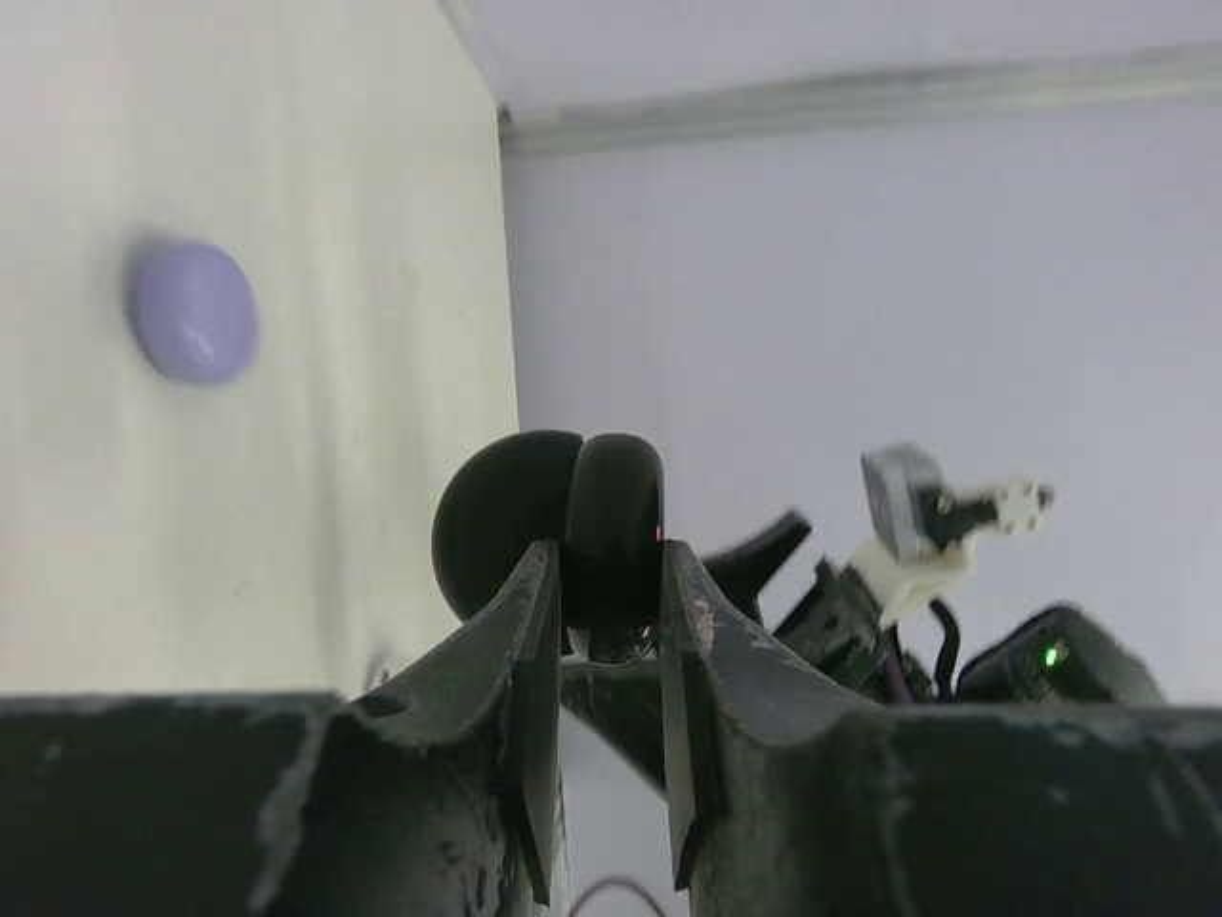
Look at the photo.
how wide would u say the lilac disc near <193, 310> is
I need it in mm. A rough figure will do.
40 mm, roughly.
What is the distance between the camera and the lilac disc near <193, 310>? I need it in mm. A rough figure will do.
Looks like 236 mm.
